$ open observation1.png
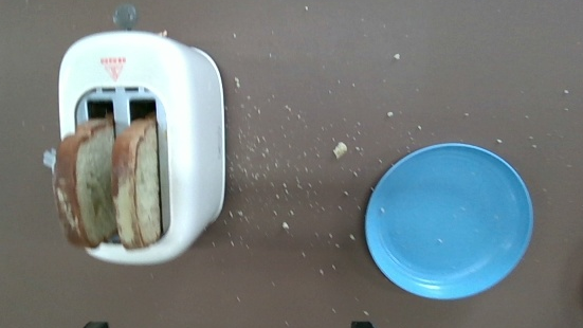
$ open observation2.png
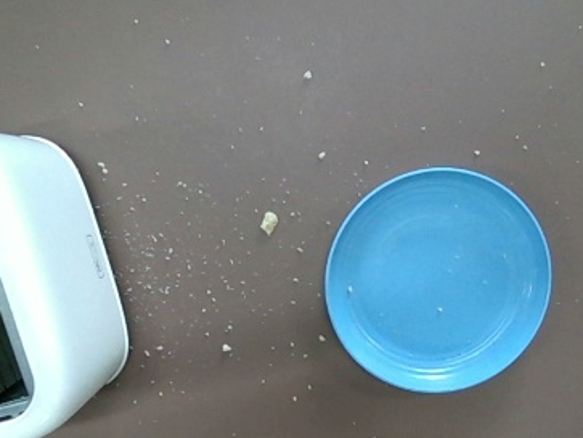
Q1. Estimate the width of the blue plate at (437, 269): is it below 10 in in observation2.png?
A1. Yes

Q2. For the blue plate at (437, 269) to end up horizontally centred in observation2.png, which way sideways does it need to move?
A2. left

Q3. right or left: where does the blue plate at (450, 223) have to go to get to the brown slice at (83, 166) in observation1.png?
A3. left

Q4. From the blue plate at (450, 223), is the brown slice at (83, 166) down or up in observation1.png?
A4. up

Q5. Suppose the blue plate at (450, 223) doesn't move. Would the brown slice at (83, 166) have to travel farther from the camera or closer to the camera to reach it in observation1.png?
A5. farther

